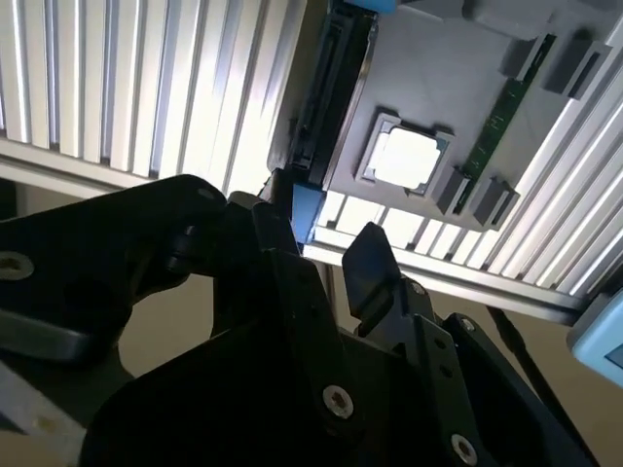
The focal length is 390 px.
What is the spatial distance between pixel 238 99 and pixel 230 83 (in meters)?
0.01

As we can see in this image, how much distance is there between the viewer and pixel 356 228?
35.2 centimetres

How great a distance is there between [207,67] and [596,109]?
0.30 meters

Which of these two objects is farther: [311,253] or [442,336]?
[311,253]

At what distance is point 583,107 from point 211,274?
1.044 feet

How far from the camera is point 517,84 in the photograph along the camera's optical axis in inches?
10.64

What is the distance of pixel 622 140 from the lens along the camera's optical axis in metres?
0.30

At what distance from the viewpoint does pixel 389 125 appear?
11.49 inches

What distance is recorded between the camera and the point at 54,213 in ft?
0.26

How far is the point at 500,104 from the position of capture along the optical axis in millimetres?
282

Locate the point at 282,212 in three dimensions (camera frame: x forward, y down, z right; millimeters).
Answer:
(120, -6, -8)

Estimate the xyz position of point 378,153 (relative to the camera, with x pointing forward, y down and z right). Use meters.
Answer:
(0.298, -0.061, 0.053)

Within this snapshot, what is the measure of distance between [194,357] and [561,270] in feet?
1.32

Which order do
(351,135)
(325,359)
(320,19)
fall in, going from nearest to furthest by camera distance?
(325,359) < (320,19) < (351,135)

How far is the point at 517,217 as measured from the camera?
0.34 metres

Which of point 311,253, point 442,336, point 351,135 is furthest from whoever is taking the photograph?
point 311,253

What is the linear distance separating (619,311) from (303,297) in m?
0.39

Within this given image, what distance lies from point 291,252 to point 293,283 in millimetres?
17

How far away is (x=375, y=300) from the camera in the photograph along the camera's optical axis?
0.13 metres

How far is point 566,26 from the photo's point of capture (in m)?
0.26

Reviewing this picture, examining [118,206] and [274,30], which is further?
[274,30]

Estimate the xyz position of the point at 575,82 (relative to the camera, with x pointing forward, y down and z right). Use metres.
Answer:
(0.264, -0.104, 0.184)

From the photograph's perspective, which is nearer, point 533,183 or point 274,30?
point 274,30
